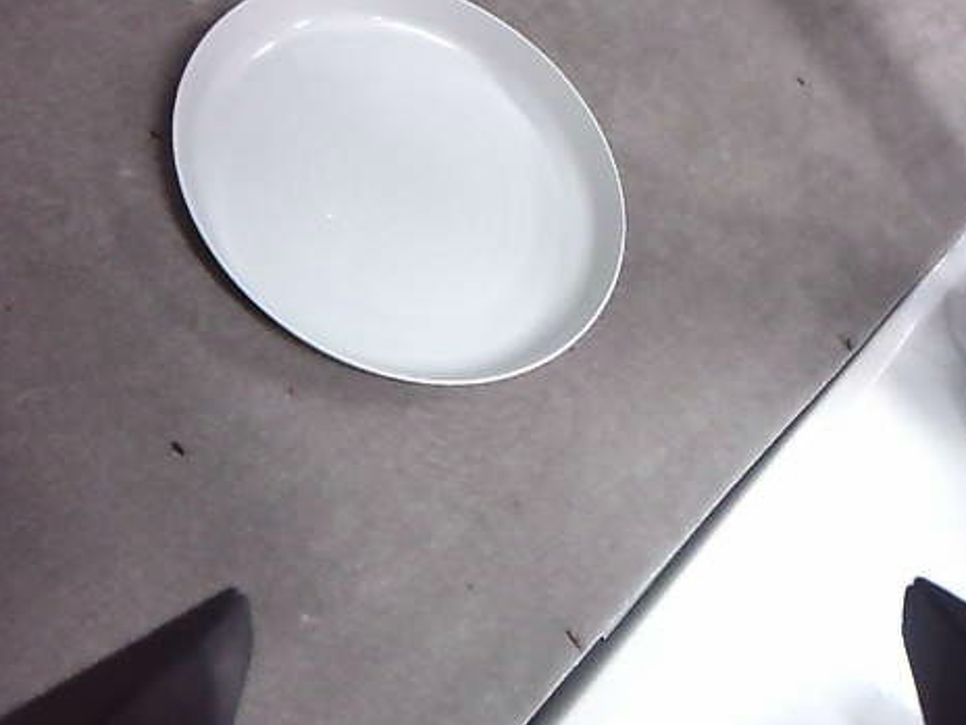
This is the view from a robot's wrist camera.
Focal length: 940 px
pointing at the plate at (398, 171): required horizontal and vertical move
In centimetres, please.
left by 7.7 centimeters / up by 1.5 centimeters
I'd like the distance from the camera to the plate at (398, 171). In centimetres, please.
about 39.6 centimeters
